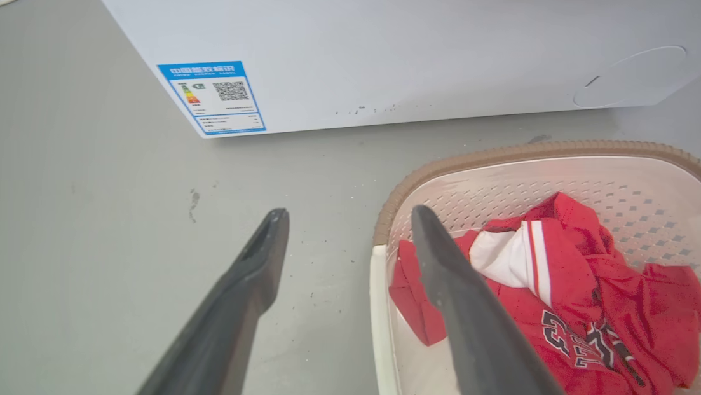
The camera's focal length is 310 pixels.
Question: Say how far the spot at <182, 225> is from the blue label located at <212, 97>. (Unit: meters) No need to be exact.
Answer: approx. 0.16 meters

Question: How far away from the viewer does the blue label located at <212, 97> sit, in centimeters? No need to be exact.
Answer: approx. 30 centimeters

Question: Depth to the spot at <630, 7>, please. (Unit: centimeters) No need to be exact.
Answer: approx. 25 centimeters

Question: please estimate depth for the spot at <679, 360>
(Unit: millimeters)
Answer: approx. 222 millimeters

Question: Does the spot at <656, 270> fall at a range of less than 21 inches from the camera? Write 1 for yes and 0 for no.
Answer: 1

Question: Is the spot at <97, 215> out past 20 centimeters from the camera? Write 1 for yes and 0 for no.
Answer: 1

